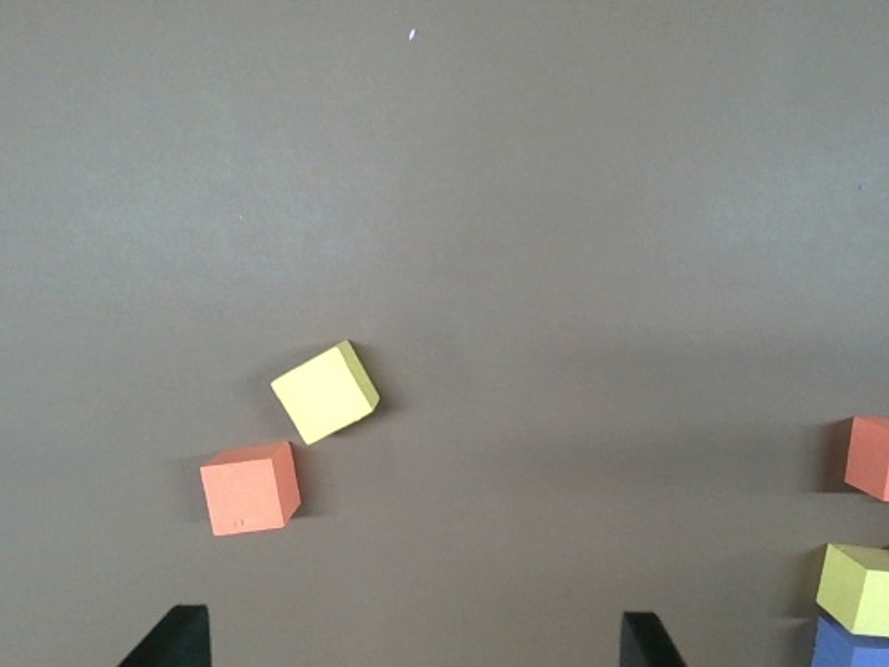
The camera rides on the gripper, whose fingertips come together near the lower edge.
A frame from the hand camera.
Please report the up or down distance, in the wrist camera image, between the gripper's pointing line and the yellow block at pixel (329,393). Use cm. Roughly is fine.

up by 2 cm

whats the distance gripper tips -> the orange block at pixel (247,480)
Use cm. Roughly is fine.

approximately 43 cm

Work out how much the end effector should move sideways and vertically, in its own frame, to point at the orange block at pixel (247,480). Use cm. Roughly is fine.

left by 16 cm and down by 5 cm

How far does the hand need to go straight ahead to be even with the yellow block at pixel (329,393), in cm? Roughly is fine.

approximately 40 cm

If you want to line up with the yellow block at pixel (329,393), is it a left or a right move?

left

